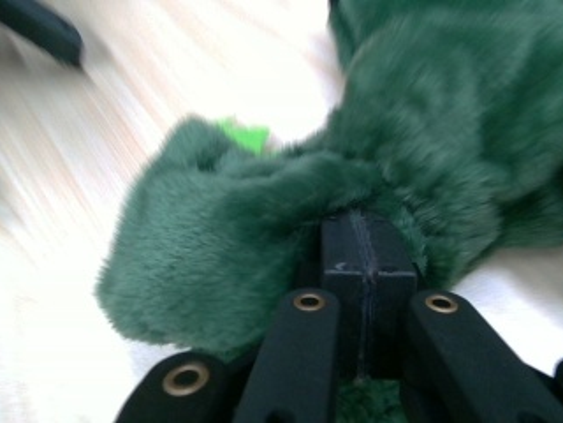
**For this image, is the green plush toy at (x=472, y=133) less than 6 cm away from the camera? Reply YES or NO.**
NO

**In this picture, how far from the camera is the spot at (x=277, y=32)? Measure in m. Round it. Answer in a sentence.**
From the lens, the spot at (x=277, y=32) is about 0.19 m away.

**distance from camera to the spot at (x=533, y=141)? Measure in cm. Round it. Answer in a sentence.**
Seen from the camera, the spot at (x=533, y=141) lies at a depth of 9 cm.

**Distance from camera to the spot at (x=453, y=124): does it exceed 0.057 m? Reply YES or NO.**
YES

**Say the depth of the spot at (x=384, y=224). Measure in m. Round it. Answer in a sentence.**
The spot at (x=384, y=224) is at a depth of 0.09 m.

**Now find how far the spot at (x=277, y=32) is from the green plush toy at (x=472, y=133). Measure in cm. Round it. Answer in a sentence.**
The real-world distance between the green plush toy at (x=472, y=133) and the spot at (x=277, y=32) is approximately 12 cm.

